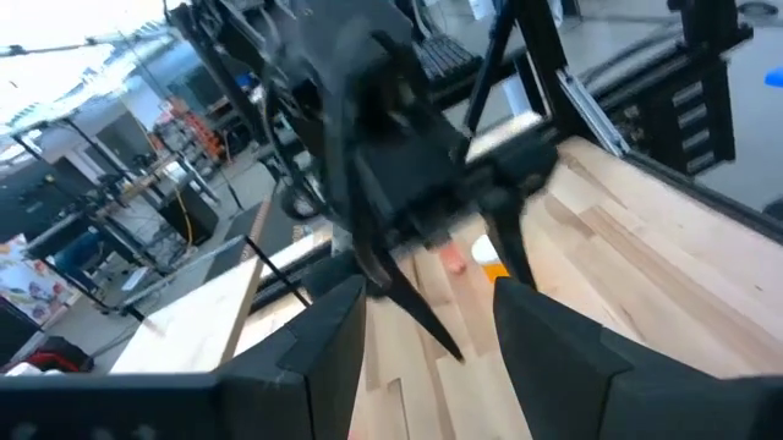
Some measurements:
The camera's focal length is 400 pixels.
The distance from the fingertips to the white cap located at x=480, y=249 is 32 cm.
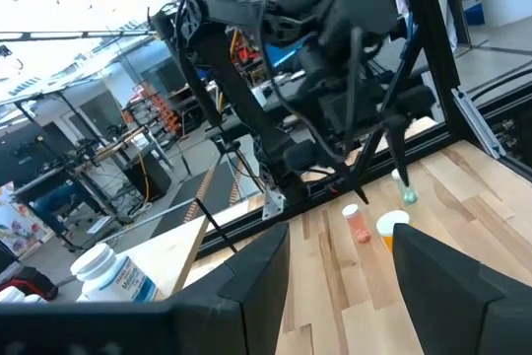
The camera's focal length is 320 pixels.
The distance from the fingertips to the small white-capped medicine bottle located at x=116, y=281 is 32 cm.
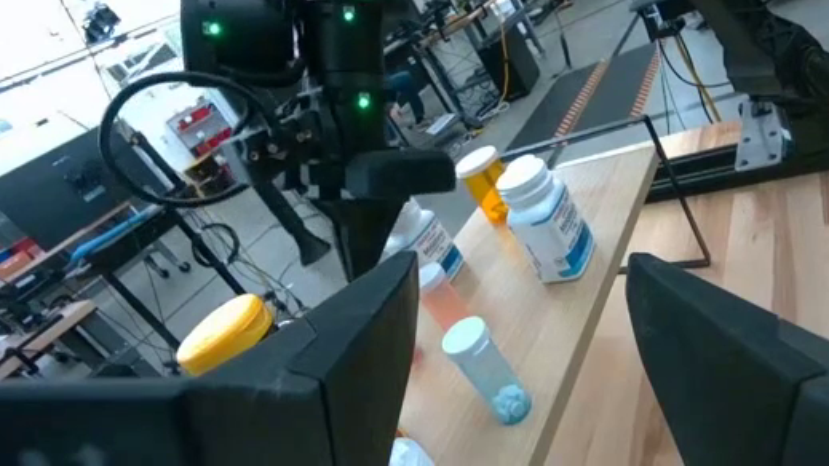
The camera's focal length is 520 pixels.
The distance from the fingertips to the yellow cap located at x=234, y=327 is 20 cm.
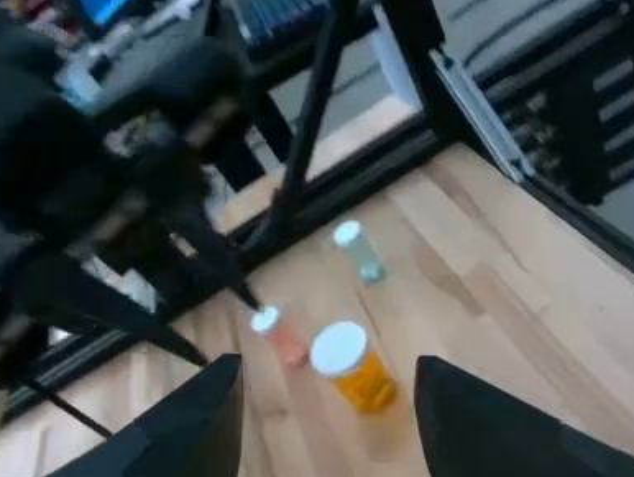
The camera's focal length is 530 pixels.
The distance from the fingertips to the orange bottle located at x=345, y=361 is 27 cm.
